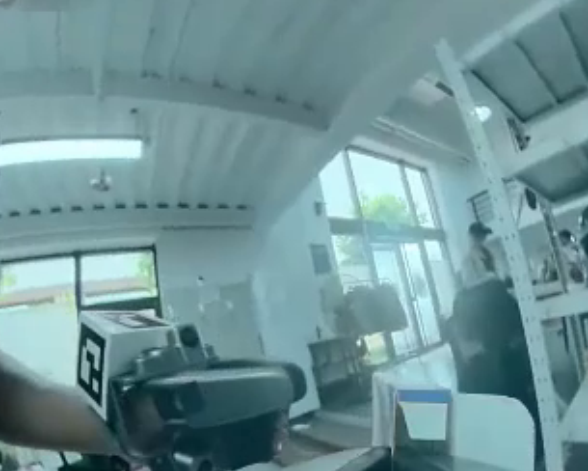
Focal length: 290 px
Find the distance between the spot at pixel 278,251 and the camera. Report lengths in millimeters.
4043
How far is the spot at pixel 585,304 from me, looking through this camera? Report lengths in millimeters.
457
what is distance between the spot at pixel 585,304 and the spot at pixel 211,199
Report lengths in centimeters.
367.2
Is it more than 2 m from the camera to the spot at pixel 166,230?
yes
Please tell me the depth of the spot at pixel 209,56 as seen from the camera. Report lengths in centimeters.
191.1
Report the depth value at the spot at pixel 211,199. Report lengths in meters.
3.680
